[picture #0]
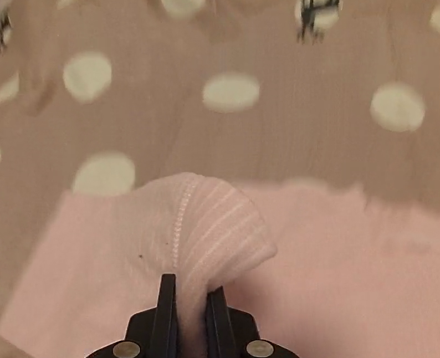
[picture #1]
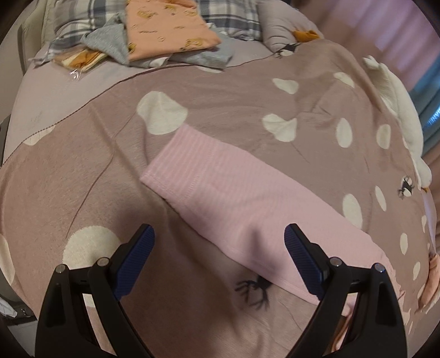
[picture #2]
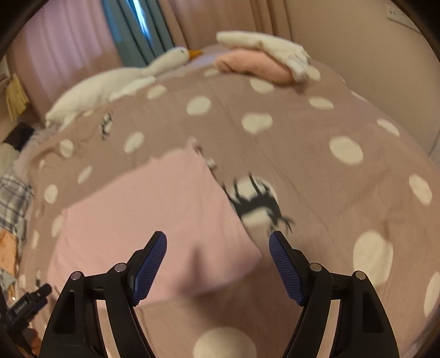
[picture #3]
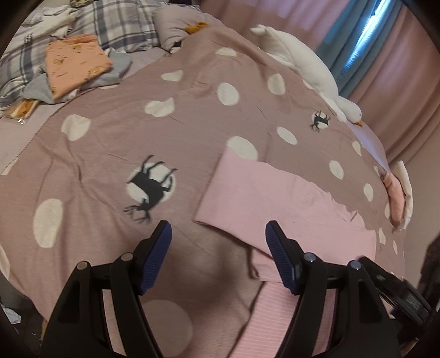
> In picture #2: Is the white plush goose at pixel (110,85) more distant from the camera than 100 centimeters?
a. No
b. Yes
a
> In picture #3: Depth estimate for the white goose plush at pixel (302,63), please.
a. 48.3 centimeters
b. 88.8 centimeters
a
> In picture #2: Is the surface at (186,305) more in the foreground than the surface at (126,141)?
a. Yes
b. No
a
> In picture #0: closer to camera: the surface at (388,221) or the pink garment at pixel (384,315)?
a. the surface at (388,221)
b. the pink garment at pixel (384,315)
b
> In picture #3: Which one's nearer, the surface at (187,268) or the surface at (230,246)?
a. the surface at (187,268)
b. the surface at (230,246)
a
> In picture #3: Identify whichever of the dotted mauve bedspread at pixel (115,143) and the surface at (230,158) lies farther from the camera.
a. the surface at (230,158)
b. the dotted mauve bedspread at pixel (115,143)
a
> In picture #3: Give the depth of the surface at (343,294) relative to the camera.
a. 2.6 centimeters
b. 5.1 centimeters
b
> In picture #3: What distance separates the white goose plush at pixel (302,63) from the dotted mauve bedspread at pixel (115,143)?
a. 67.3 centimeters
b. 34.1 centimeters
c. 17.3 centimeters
a
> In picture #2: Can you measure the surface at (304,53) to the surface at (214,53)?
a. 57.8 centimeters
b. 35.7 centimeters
a
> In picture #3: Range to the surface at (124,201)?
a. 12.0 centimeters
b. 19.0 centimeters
b
